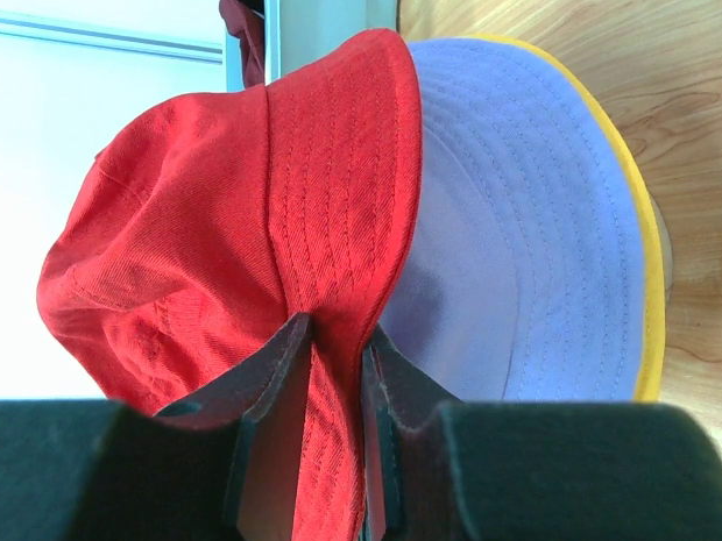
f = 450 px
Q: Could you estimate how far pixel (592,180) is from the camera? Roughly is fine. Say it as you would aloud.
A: seven inches
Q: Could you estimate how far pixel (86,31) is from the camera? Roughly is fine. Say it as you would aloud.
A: thirty-one inches
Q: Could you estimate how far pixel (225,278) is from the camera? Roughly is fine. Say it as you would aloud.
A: six inches
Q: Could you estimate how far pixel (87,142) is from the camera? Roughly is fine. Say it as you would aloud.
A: thirty-two inches
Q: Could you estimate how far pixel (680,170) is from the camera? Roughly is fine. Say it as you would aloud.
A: nine inches
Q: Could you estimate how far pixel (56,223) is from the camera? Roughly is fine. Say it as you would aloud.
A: thirty-one inches
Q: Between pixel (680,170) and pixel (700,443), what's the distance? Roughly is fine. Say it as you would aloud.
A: ten inches
